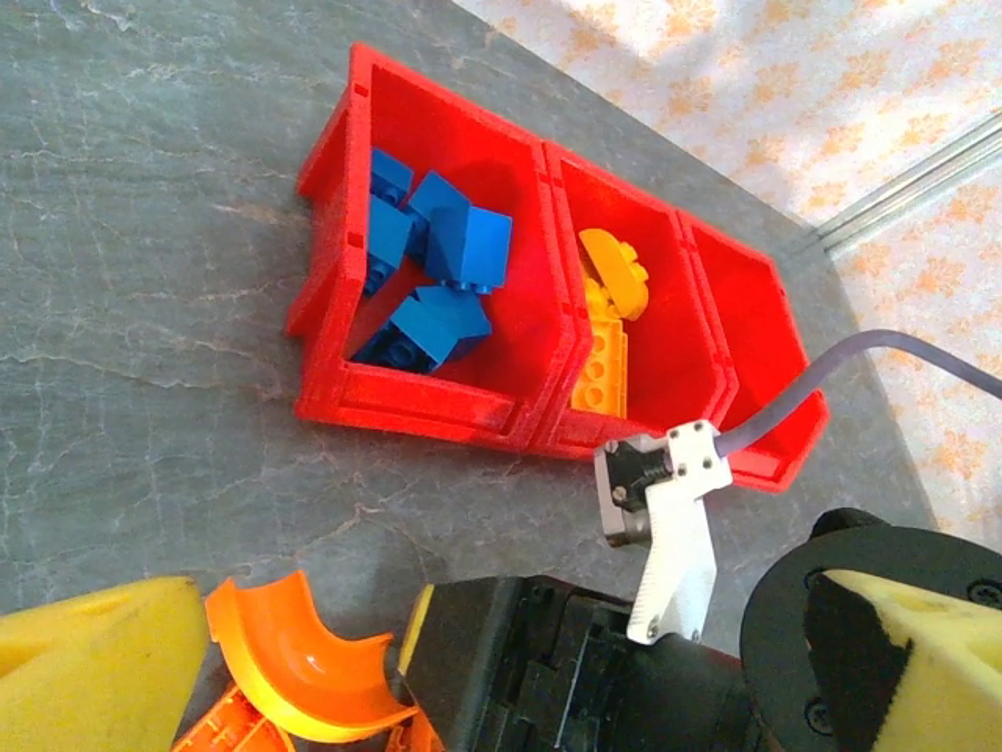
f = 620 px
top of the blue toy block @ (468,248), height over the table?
Its top is 6.5 centimeters up.
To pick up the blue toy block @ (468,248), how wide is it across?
4.3 centimeters, roughly.
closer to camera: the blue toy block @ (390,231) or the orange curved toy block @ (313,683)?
The closer one is the orange curved toy block.
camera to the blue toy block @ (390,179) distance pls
It's roughly 33.9 centimeters from the lens.
